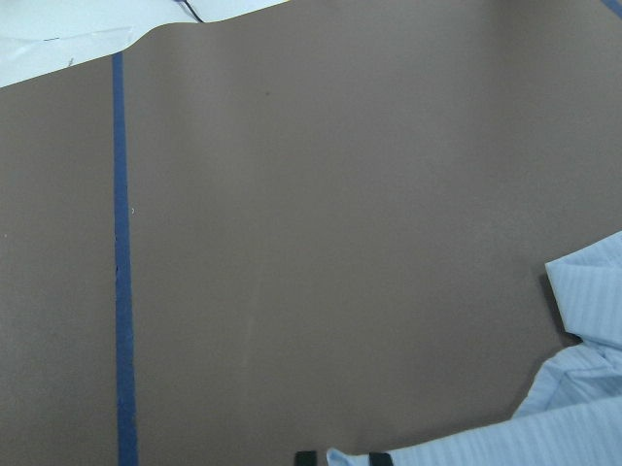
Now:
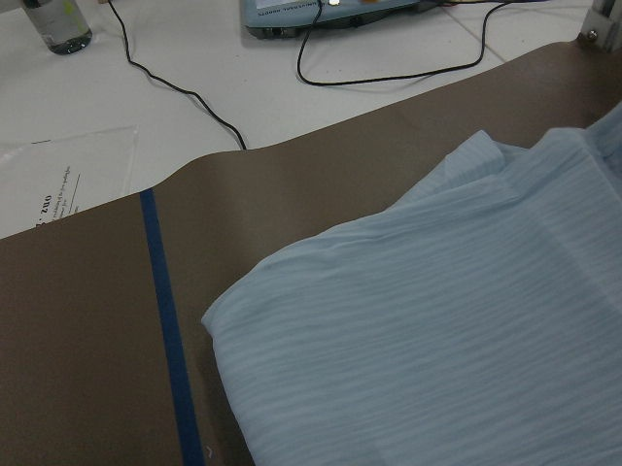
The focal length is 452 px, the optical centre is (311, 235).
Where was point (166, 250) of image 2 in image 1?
[125, 94]
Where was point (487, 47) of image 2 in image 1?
out of view
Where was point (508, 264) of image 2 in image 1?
[377, 104]
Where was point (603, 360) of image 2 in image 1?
[422, 163]
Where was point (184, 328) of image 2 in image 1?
[129, 142]
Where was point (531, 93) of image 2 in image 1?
out of view
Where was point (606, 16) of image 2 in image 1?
out of view
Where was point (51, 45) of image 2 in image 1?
out of view
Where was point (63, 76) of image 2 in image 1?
out of view
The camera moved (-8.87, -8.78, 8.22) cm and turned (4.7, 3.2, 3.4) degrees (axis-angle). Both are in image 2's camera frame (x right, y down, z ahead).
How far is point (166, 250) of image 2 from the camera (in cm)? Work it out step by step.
In image 1: (125, 94)
Lens distortion: small
Corrected for the turn = (125, 94) rotated by (-4.7, -3.2, -3.4) degrees = (92, 143)
Parallax in y = 143 - 250 = -107 px
Pixels from centre = 143 - 235 = -92 px
Depth = (focal length * move down - pixels from centre * move ahead) / parallax = (452 * (-8.78) - (-92) * 8.22) / (-107) = (-3968.56 - (-756.24)) / (-107) = -3212.32 / (-107) = 30.0 cm
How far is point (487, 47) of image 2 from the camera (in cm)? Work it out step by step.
In image 1: out of view, so can't triangulate
Estimated depth ~ 55.6 cm
